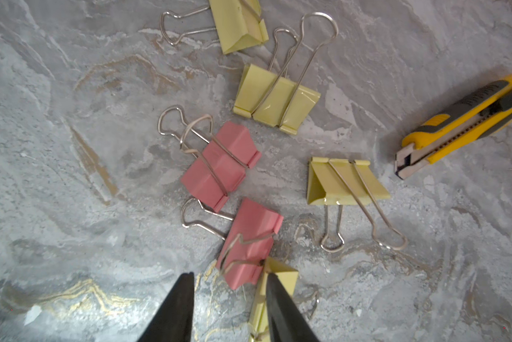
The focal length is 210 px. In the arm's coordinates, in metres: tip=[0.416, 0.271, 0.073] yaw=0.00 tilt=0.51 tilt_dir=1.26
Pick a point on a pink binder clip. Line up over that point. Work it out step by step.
Pink binder clip: at (257, 223)
Where the gripper would land: (217, 240)
Error right in the image ≈ 0.025 m
Error up in the image ≈ 0.015 m
Image right, in the arm's axes = (cos(yaw), sin(yaw)) = (cos(0.00), sin(0.00)) = (1.000, 0.000)
Image up, in the arm's axes = (-sin(yaw), cos(yaw)) = (0.000, 1.000)
Move = error right × image right + error up × image up = 0.025 × (1.000, 0.000) + 0.015 × (0.000, 1.000) = (0.025, 0.015) m
New position = tip + move = (0.416, 0.271) + (0.025, 0.015) = (0.441, 0.286) m
Length of the move = √(0.025² + 0.015²) = 0.029 m
Already lined up (within 0.02 m)? 0.029 ≥ 0.02, so no
